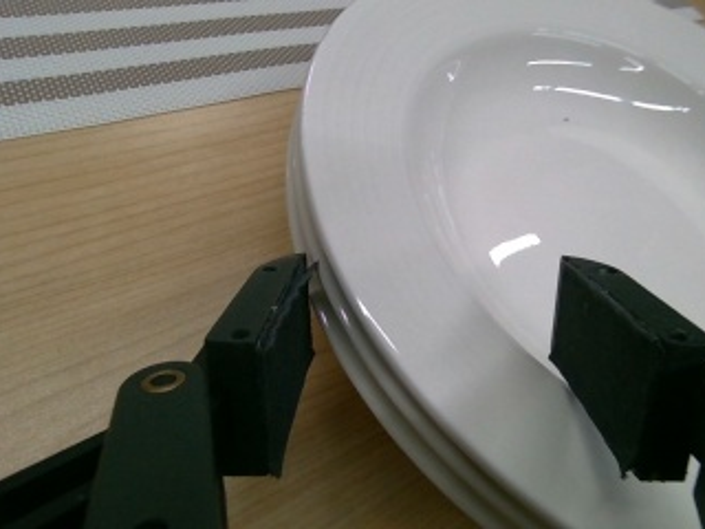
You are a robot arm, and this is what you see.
### What is the direct line distance between pixel x=142, y=208 and pixel x=430, y=366, in m?
About 0.106 m

### How far does pixel x=285, y=307 lie from the point of view of this shot, in m?
About 0.080 m

### I'm wondering how far pixel x=305, y=294 is from pixel x=285, y=307. Measure in m.
About 0.008 m

